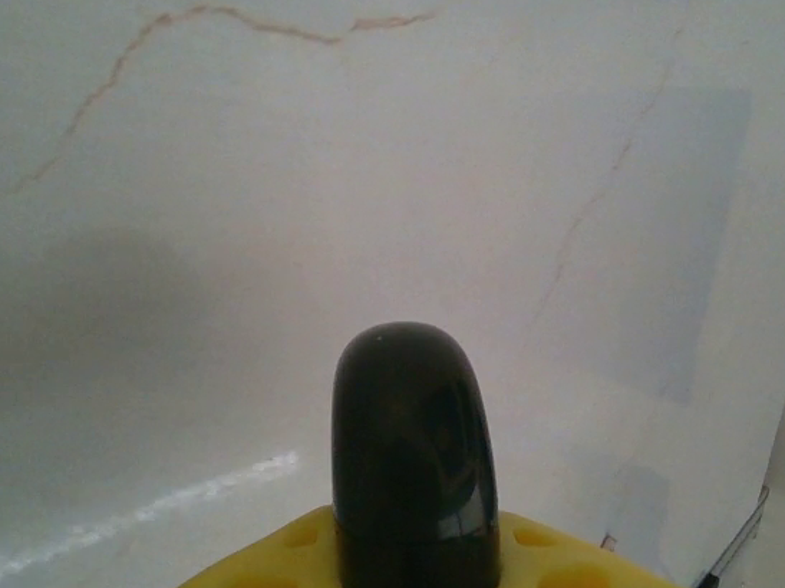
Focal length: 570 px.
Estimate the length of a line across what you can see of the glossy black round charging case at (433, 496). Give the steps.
Actual span ≈ 2.0 cm
Edge pixels: (333, 503), (496, 493)
Span in pixels = √((496 - 333)² + (503 - 493)²) = 163 px
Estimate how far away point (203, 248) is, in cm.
11.4
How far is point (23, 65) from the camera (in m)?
0.086
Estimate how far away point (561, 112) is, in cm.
19.1
